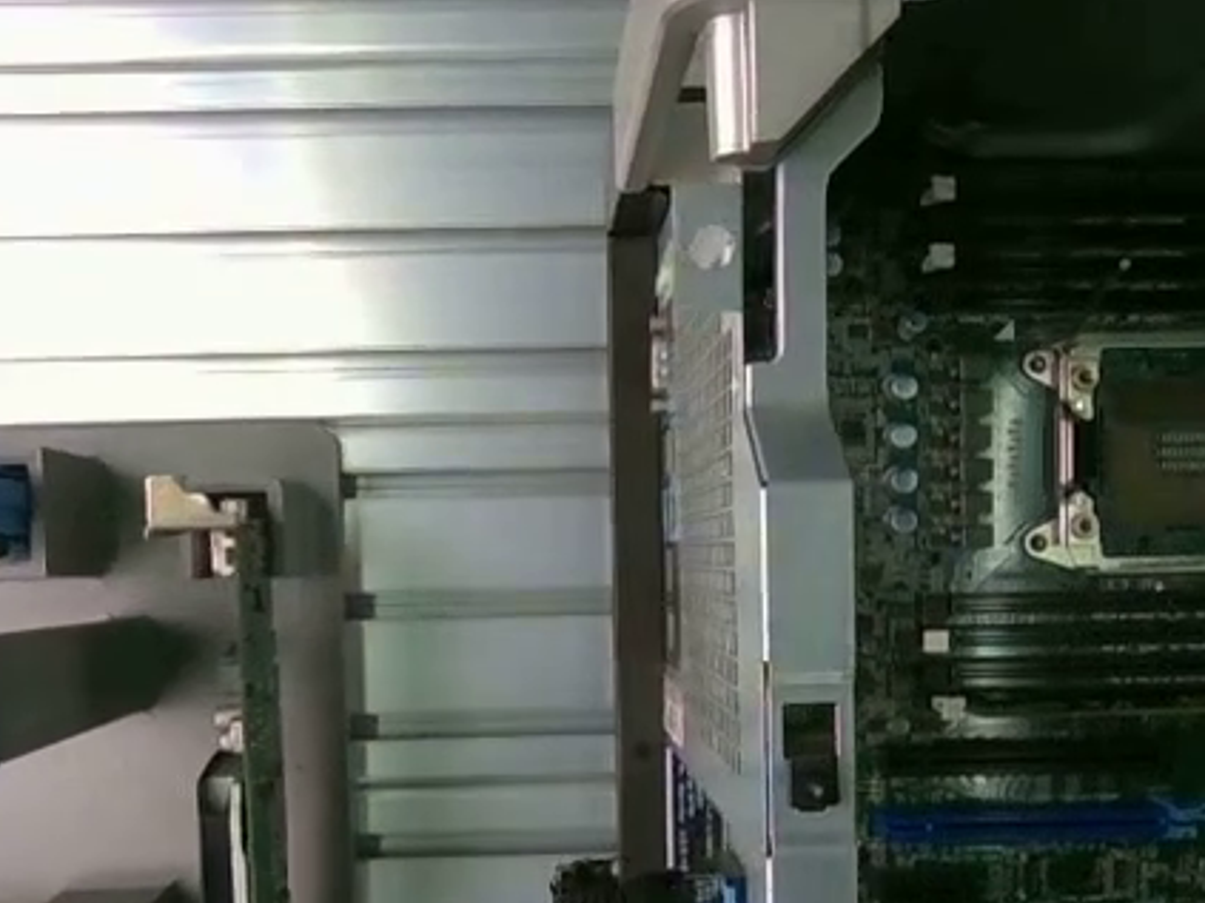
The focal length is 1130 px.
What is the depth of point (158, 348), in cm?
36.6
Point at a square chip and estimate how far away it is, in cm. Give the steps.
Position in the image: (1183, 425)
Edges: (1183, 351), (1183, 554)
Apparent size = 554 - 351 = 203 px
True size: about 6.4 cm
Depth = focal length * true size / apparent size = 1130 * 6.4 / 203 = 35.6 cm
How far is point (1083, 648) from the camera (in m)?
0.352
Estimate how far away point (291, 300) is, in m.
0.365
